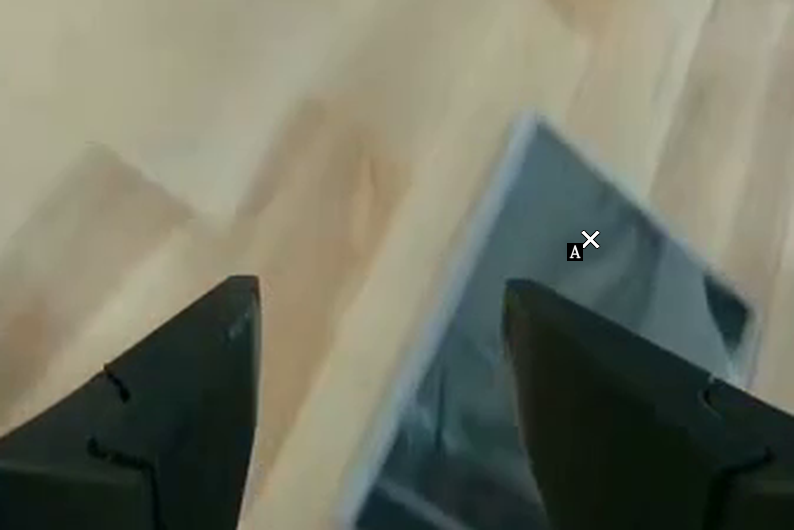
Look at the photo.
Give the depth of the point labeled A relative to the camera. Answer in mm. approx. 296 millimeters
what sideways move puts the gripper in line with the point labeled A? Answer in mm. 95 millimeters right
